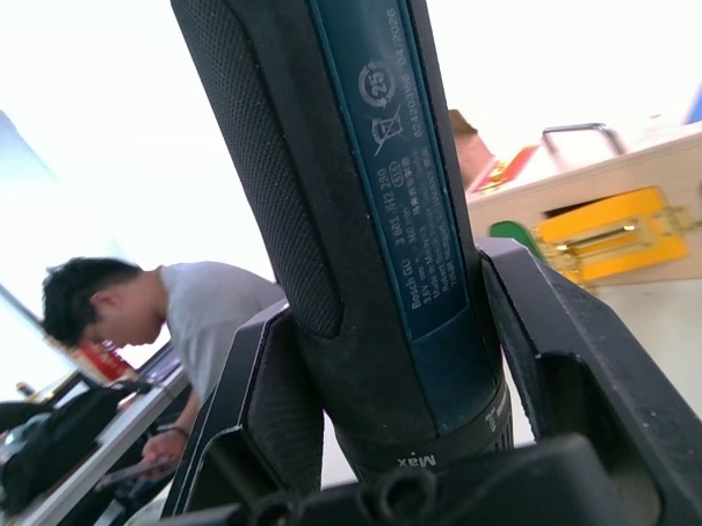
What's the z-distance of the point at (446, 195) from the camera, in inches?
Roughly 2.7 inches.
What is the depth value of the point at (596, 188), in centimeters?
Roughly 34.9 centimeters.
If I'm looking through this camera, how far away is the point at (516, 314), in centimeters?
Roughly 6.2 centimeters.
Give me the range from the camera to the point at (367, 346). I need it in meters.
Roughly 0.071 meters.
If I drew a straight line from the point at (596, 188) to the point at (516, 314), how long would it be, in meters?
Roughly 0.339 meters.
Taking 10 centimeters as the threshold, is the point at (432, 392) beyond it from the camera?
No.
